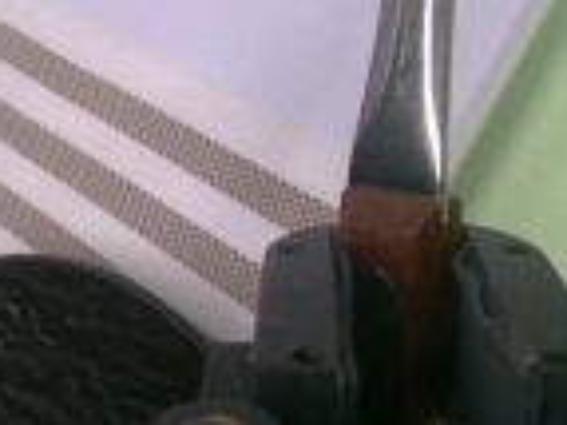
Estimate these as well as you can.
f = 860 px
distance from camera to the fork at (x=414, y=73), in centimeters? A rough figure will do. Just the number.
11
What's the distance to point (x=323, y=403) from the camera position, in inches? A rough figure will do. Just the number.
3
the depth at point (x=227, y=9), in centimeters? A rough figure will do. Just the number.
26
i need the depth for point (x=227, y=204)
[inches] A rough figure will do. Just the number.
9
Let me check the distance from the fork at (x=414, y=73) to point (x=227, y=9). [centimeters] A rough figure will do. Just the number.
16
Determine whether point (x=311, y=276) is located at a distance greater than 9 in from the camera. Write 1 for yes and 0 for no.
0
